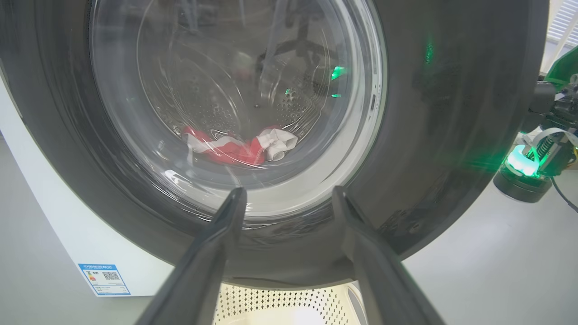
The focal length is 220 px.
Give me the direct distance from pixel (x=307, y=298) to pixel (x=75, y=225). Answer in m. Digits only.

0.470

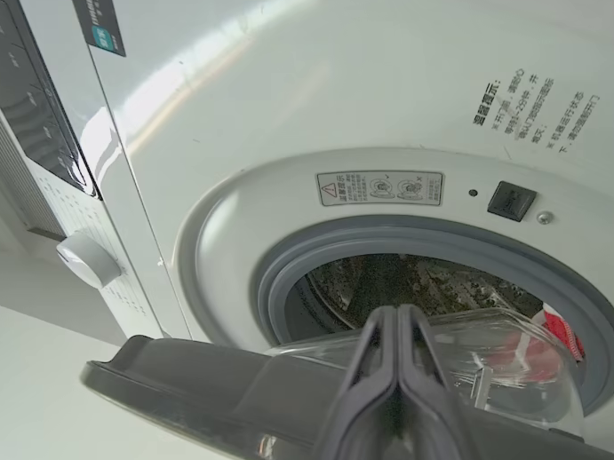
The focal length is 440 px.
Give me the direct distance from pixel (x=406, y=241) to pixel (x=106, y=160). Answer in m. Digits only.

0.191

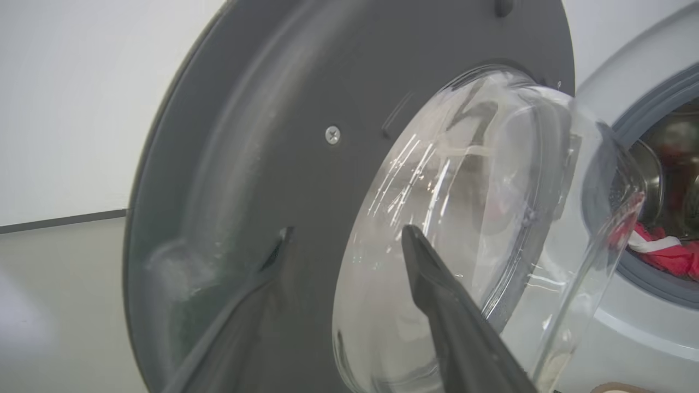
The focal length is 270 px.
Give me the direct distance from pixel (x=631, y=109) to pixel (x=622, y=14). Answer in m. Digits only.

0.112

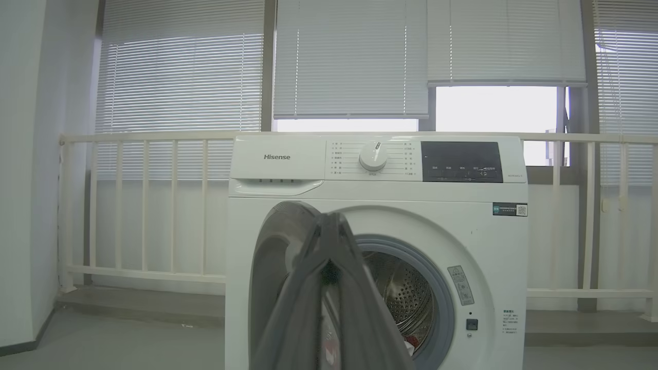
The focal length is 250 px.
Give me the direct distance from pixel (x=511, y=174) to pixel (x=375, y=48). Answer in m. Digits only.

1.432

